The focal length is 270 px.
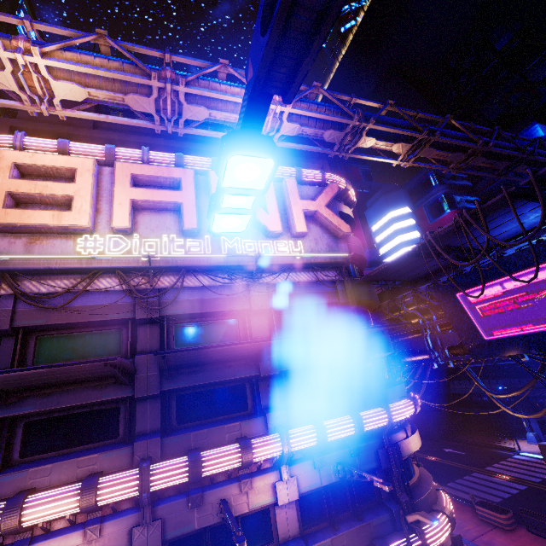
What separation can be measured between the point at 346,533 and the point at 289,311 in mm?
9285

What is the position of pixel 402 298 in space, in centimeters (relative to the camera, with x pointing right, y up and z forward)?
(873, -170, 1844)

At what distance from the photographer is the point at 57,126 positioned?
15070 millimetres

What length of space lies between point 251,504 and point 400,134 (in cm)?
2106

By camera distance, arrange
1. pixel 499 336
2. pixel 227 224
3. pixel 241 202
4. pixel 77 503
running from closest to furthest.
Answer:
pixel 241 202 < pixel 227 224 < pixel 77 503 < pixel 499 336

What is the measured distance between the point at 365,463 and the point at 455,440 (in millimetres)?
33206

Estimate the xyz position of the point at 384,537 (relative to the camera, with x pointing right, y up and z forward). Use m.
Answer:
(4.58, -10.89, 11.22)

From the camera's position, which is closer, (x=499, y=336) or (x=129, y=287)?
(x=129, y=287)

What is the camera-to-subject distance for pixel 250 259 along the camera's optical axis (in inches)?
510

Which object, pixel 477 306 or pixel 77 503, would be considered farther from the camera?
pixel 477 306

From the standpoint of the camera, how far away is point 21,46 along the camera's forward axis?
32.6 feet

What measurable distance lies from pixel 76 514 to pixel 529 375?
42134 mm

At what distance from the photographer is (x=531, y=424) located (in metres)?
30.8

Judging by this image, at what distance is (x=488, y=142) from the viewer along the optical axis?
750 inches

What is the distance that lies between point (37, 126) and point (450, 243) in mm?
21593

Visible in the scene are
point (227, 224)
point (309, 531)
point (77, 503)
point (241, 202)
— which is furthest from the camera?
point (309, 531)

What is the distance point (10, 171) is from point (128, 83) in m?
6.01

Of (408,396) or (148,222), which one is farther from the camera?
(408,396)

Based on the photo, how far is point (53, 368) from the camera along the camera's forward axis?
6.44 metres

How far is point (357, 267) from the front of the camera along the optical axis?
60.2 ft

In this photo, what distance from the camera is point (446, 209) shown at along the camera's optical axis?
44.3 meters

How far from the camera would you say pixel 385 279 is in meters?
15.7

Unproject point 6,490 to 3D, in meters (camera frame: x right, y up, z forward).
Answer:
(-8.24, -6.74, 8.44)
